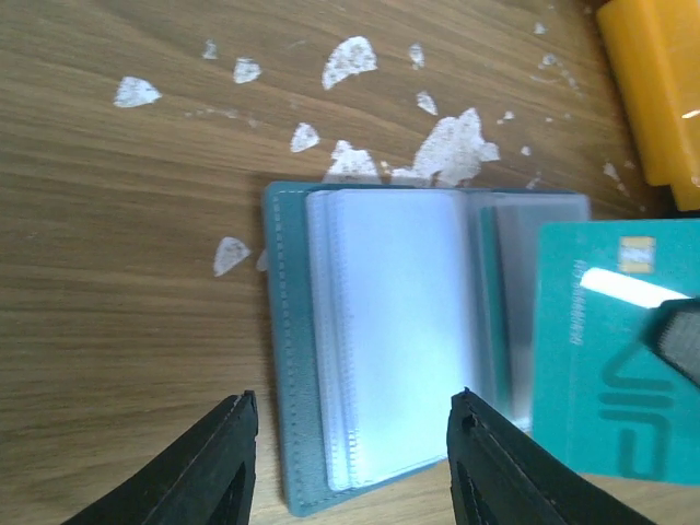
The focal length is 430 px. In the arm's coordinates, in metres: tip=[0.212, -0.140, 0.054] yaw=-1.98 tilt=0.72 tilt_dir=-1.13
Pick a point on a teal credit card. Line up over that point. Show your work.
Teal credit card: at (613, 349)
Where the gripper would land: (286, 389)
Gap right in the image ~ 0.090 m
Gap up in the image ~ 0.009 m
Image right, in the arm's axes = (cos(yaw), sin(yaw)) = (cos(-1.98), sin(-1.98)) = (-0.398, -0.917)
Image up, in the arm's axes = (-sin(yaw), cos(yaw)) = (0.917, -0.398)
Move = gap right * image right + gap up * image up = 0.090 * (-0.398, -0.917) + 0.009 * (0.917, -0.398) = (-0.028, -0.086) m
New position = tip + move = (0.212, -0.140) + (-0.028, -0.086) = (0.184, -0.226) m
Length of the move = sqrt((-0.028)**2 + (-0.086)**2) = 0.090 m
Already lined up (within 0.02 m)? 0.090 >= 0.02, so no
